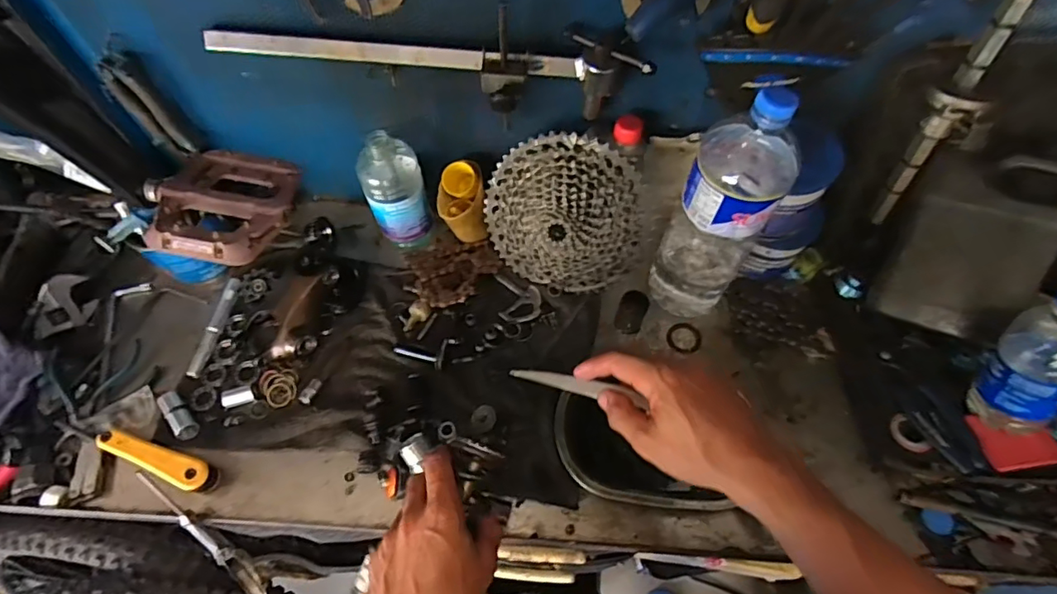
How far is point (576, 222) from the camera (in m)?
0.610
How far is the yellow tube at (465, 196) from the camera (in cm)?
68.8
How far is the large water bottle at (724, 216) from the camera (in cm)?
56.6
